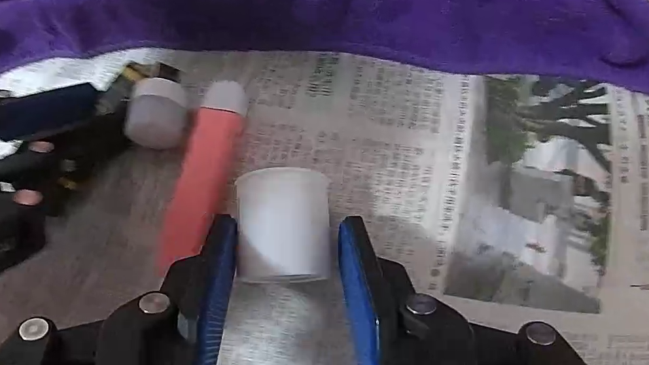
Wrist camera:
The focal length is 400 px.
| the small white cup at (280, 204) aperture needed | 2.5 centimeters |
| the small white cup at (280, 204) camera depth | 10.5 centimeters |
